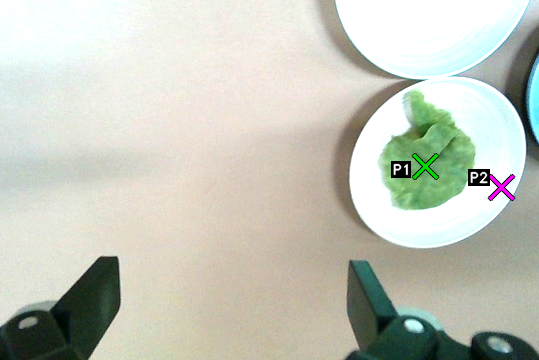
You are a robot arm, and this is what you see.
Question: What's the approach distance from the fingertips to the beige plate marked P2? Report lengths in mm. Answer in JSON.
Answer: {"value_mm": 281}

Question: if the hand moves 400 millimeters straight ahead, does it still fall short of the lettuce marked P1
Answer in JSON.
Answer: {"value": false}

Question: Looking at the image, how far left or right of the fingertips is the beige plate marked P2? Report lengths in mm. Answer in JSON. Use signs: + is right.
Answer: {"right_mm": 291}

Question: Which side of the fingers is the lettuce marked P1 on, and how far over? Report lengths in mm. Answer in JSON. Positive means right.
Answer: {"right_mm": 196}

